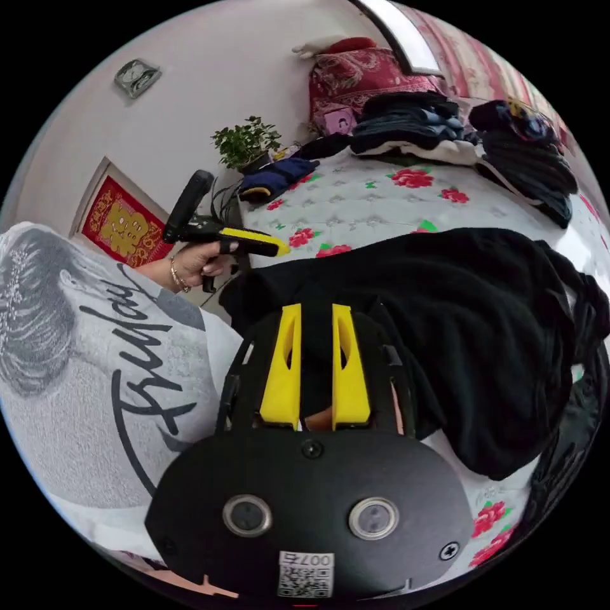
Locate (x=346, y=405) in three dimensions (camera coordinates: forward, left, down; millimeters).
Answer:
(62, -16, 36)

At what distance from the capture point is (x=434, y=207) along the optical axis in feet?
1.112

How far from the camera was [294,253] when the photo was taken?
1.566 feet

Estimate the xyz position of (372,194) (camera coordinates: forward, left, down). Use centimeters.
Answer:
(46.2, -20.7, -36.0)

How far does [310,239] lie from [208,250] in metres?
0.306

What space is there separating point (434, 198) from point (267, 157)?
1023 millimetres

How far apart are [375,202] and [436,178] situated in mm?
250

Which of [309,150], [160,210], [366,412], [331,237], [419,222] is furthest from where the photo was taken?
[160,210]

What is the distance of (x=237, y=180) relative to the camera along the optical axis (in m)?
1.180

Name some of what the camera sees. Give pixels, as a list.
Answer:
- potted plant (245,143)

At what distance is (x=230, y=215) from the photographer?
4.551 feet

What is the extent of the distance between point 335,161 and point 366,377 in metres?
1.024

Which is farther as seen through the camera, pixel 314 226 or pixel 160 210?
pixel 160 210

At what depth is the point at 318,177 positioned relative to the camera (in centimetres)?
67.7

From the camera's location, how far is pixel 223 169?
3.572ft

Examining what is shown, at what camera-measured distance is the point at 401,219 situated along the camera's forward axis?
36.7 cm

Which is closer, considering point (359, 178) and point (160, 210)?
point (359, 178)

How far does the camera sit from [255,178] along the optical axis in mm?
716
